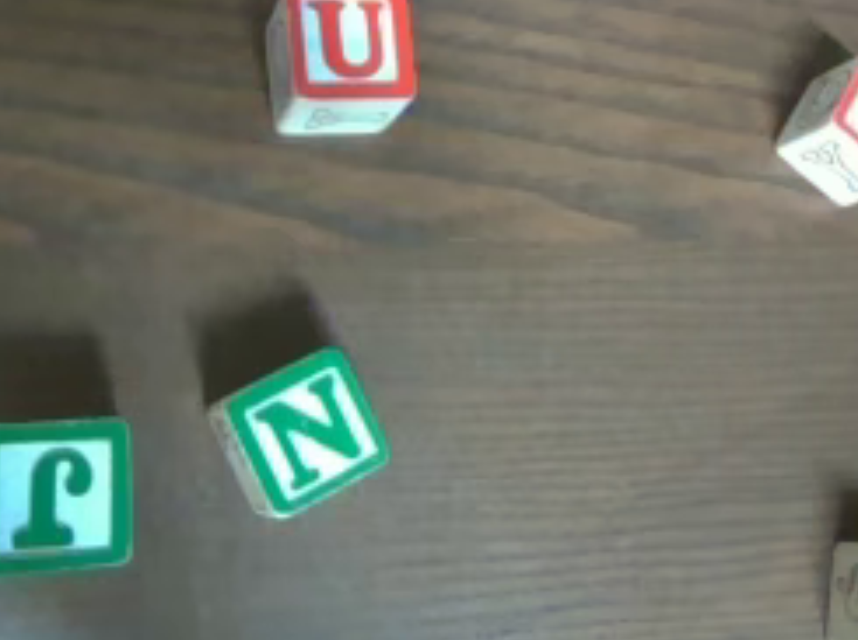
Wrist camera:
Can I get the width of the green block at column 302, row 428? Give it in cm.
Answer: 3.2 centimetres
